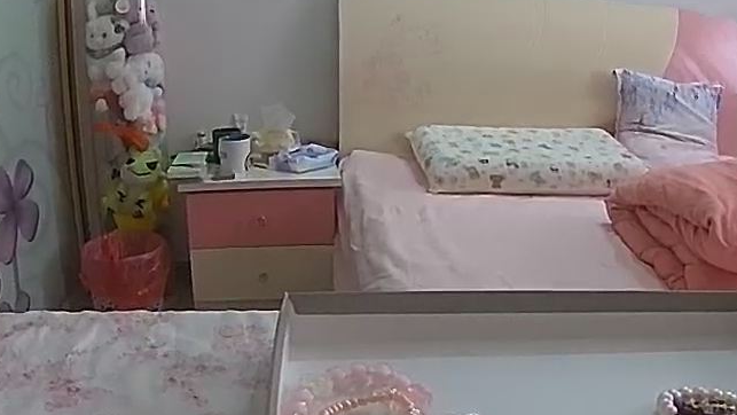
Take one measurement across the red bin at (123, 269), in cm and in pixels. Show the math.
Physical size ≈ 26.5 cm
Opposite edges: (80, 269), (170, 269)
Size in the image = 170 − 80 = 90 px
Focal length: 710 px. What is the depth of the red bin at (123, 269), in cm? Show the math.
Depth = focal length × physical size / size in the image = 710 × 26.5 / 90 = 209.1 cm
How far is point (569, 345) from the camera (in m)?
0.439
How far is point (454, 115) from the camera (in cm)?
219.8
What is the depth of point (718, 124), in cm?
219.4
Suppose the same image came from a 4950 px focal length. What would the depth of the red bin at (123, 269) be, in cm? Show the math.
Depth = focal length × physical size / size in the image = 4950 × 26.5 / 90 = 1457.5 cm
